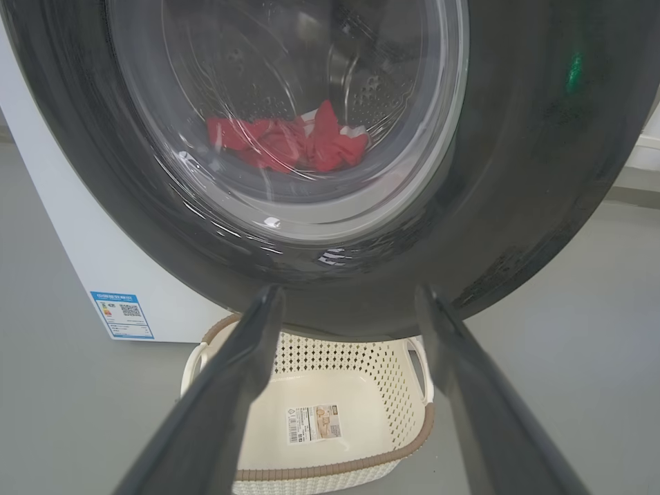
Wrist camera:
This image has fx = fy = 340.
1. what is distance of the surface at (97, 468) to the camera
446 mm
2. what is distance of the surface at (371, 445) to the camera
479 mm
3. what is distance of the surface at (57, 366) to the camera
551 mm
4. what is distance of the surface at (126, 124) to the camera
337 mm
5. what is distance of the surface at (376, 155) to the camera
398 mm
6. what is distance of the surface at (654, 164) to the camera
1284 mm
